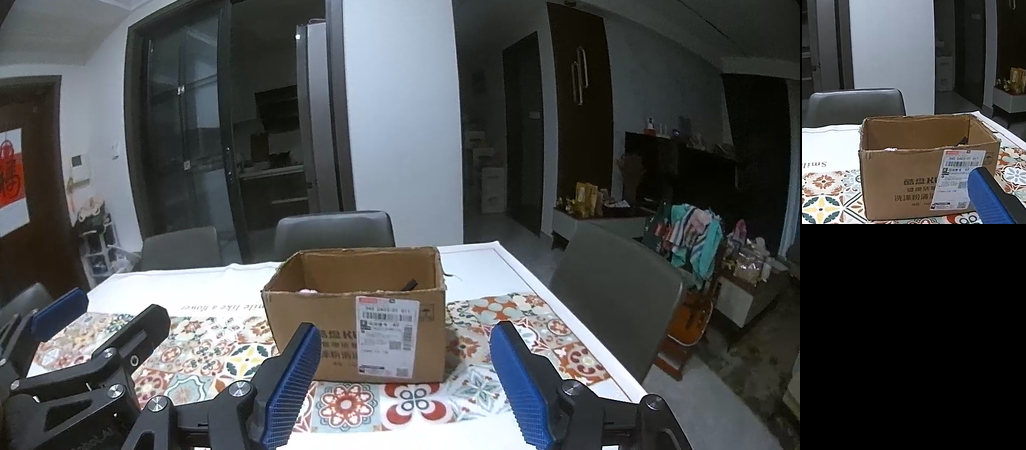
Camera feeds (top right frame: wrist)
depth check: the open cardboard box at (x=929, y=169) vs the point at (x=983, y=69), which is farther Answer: the point at (x=983, y=69)
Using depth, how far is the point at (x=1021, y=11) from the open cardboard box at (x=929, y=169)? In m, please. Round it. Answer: around 2.8m
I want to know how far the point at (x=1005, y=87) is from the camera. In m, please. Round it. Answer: around 2.6m
